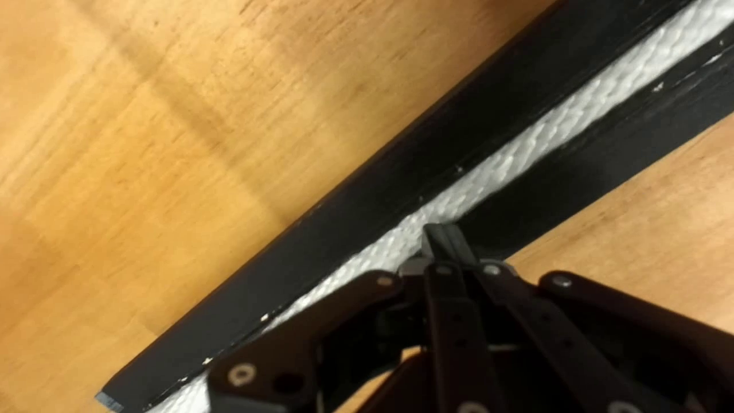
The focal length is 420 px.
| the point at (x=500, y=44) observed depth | 19 cm. |
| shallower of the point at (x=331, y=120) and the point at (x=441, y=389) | The point at (x=441, y=389). |
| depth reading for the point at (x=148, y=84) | 22 cm. |
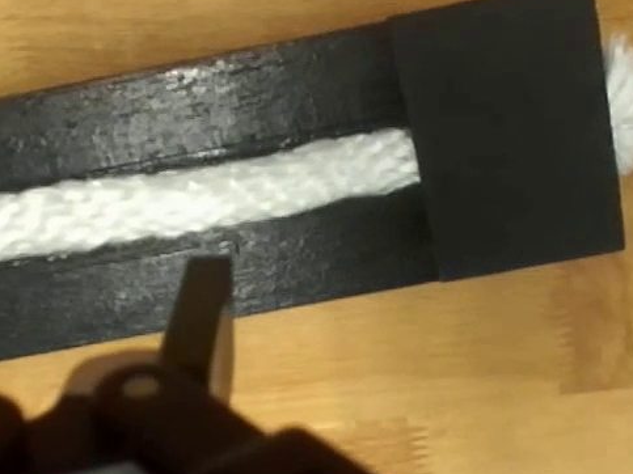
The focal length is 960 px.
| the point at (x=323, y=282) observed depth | 25 cm. |
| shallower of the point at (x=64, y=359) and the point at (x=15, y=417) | The point at (x=15, y=417). |
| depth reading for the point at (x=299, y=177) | 24 cm. |
